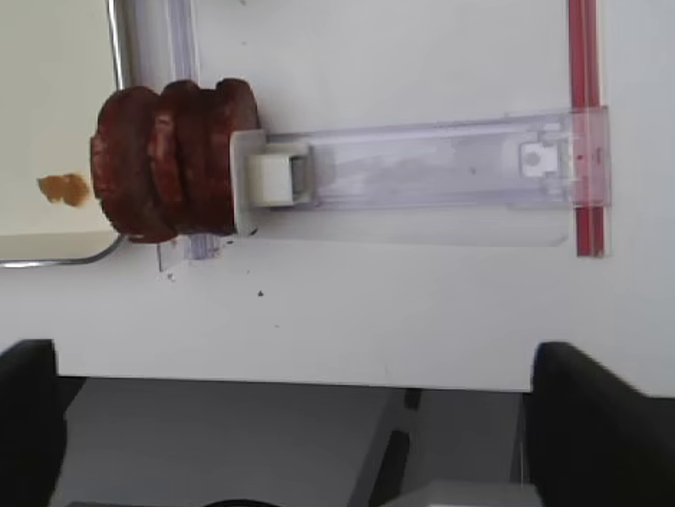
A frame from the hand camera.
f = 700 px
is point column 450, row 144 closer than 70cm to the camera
Yes.
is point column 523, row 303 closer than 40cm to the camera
Yes.
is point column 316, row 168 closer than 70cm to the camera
Yes.
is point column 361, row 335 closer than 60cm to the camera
Yes.
